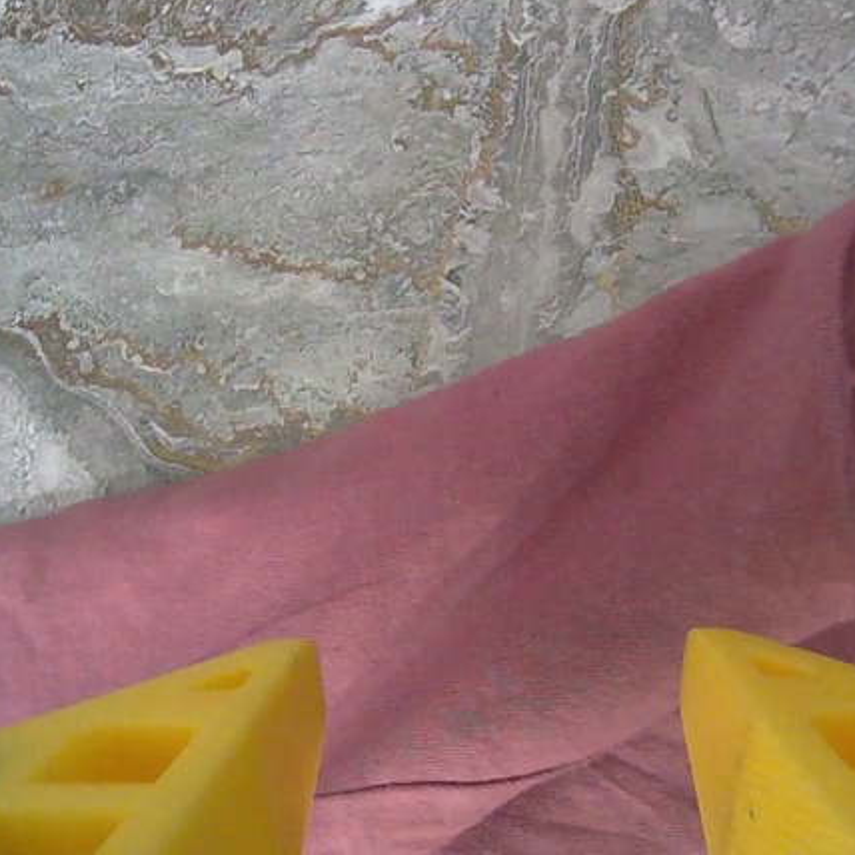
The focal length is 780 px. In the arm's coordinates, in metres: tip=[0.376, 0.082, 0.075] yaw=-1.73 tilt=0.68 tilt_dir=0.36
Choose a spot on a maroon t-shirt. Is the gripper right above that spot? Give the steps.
Maroon t-shirt: at (552, 516)
Spot straight below the gripper: (604, 607)
Offset right in the image ≈ -0.011 m
Offset up in the image ≈ 0.017 m
Image right, in the arm's axes = (cos(yaw), sin(yaw)) = (cos(-1.73), sin(-1.73)) = (-0.159, -0.987)
Image up, in the arm's axes = (-sin(yaw), cos(yaw)) = (0.987, -0.159)
Move = offset right * image right + offset up * image up = -0.011 * (-0.159, -0.987) + 0.017 * (0.987, -0.159) = (0.019, 0.008) m
Target = tip + move = (0.376, 0.082) + (0.019, 0.008) = (0.395, 0.090) m
Distance to move = sqrt(0.019^2 + 0.008^2) = 0.021 m
Lined up (within 0.02 m)? 0.021 >= 0.02, so no
